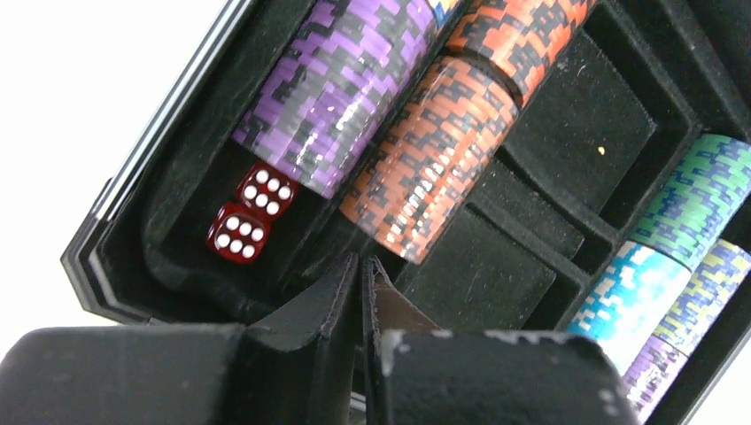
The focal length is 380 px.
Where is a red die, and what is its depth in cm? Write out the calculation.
Location: (238, 232)
Opposite edges: (214, 222), (262, 247)
Span in pixels = √((262 - 214)² + (247 - 222)²) = 54 px
Physical span ≈ 1.8 cm
Distance = focal length · physical span / span in pixels = 380 · 1.8 / 54 = 12.7 cm
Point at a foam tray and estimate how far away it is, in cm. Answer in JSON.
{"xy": [645, 86], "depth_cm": 19.3}
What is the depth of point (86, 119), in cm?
13.2
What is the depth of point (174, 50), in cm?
13.5
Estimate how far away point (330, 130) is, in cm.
11.5
